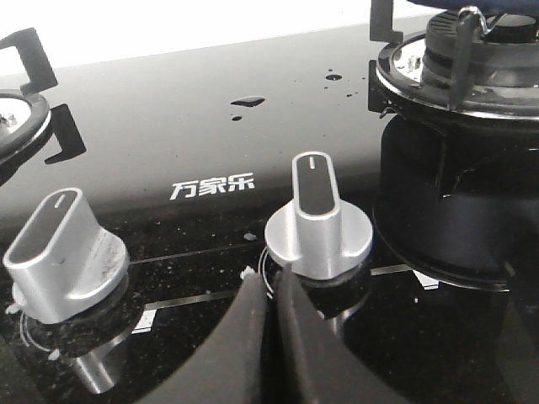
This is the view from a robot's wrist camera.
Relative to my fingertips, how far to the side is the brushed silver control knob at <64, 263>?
2.8 inches left
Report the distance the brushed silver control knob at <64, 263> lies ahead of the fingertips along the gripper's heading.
About 1.2 inches
